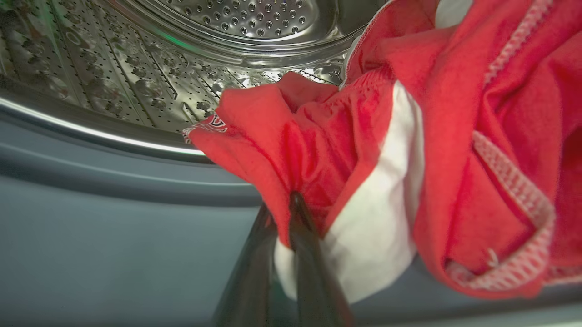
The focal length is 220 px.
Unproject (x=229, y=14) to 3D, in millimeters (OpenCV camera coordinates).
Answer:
(-92, -240, 323)

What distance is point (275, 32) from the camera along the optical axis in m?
0.34

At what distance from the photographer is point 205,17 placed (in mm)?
323

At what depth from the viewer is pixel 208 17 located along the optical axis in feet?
1.06

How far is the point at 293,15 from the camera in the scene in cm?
32.5

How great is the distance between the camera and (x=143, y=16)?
30.3 centimetres

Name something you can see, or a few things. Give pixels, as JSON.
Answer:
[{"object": "clothes", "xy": [363, 150]}, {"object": "steel drum", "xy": [137, 81]}, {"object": "grey seal", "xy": [113, 181]}]

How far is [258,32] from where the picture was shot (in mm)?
342

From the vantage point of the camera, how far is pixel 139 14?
0.983 ft

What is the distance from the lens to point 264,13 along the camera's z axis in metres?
0.32
